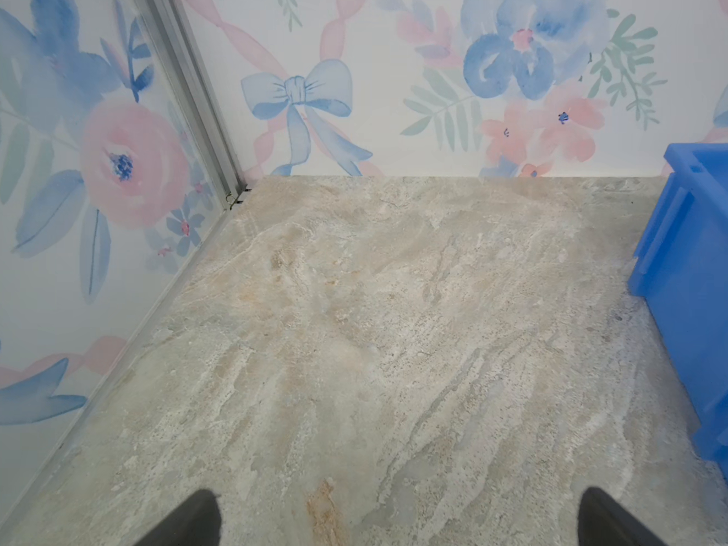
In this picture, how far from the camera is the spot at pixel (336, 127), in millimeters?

I'd estimate 505mm.

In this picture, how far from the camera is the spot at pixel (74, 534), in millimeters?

I'd estimate 248mm.

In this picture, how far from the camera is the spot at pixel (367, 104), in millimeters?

I'd estimate 479mm.

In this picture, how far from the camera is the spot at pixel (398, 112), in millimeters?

I'd estimate 477mm.

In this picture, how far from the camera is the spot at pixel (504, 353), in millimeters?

I'd estimate 289mm.

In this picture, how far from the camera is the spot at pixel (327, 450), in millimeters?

I'd estimate 257mm.

